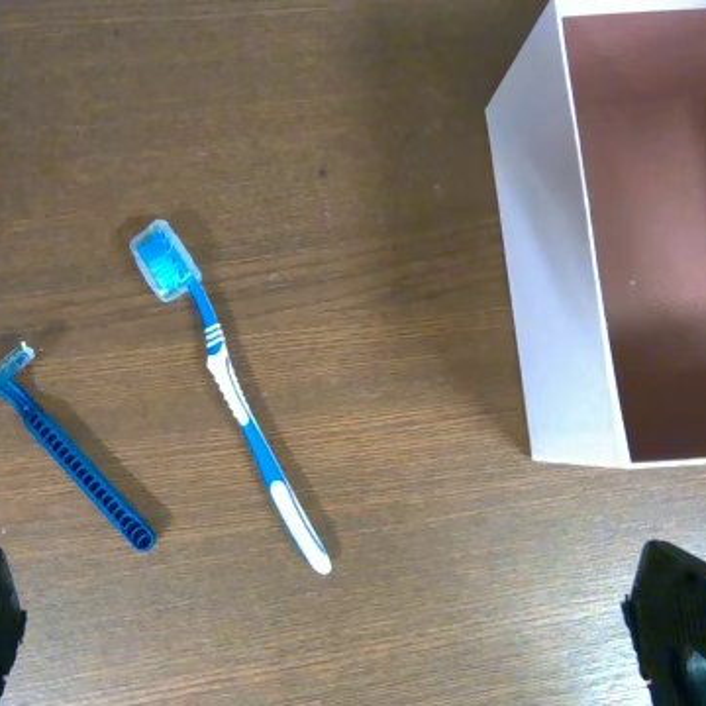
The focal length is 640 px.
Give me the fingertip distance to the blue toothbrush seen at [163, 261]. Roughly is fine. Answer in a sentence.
Distance from the claw tips to the blue toothbrush seen at [163, 261] is estimated at 24 cm.

